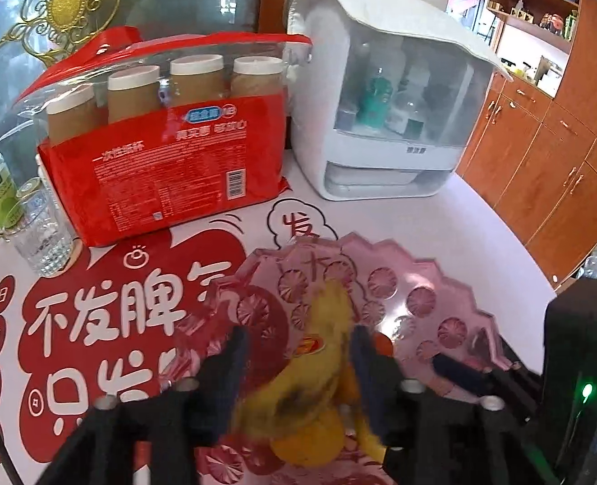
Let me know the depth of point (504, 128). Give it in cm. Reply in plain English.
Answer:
In camera coordinates, point (504, 128) has a depth of 131.9 centimetres.
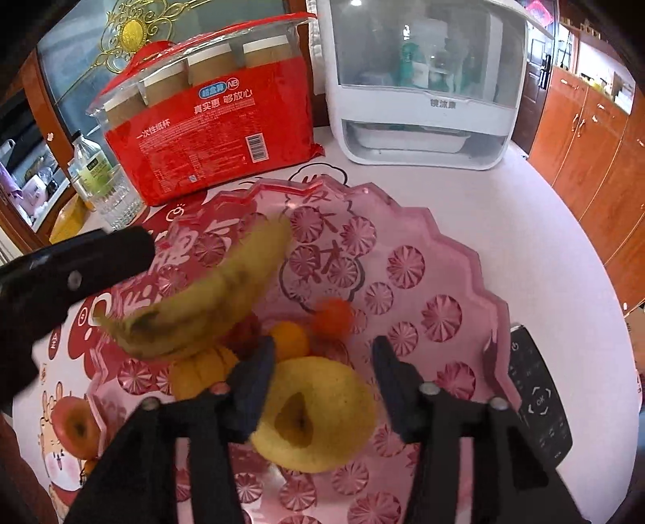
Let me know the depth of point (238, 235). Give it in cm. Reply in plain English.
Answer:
In camera coordinates, point (238, 235) has a depth of 19.7 centimetres.
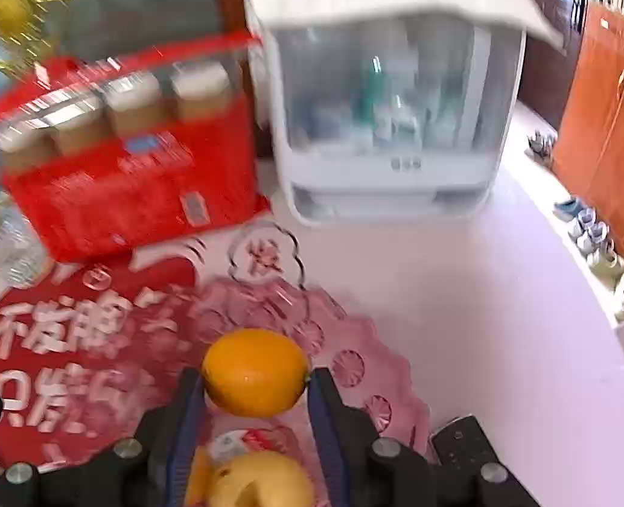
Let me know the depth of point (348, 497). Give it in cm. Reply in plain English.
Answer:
In camera coordinates, point (348, 497) has a depth of 6.7 centimetres.
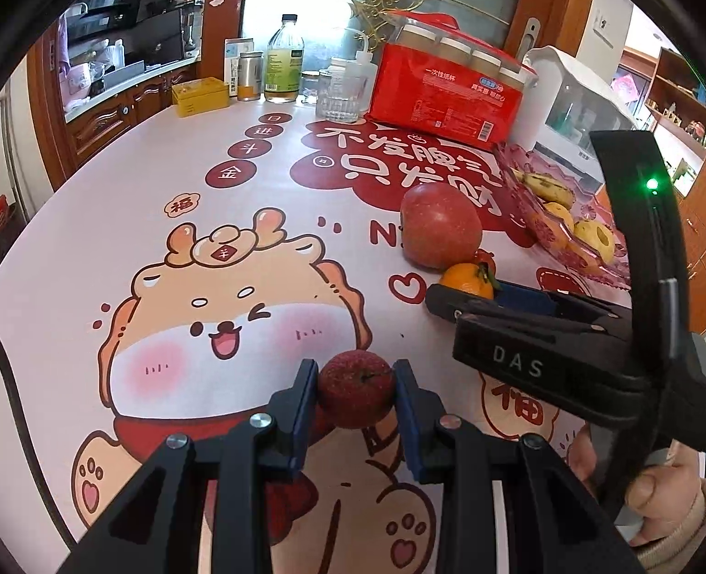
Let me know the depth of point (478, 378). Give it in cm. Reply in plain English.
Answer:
In camera coordinates, point (478, 378) has a depth of 16.6 centimetres.
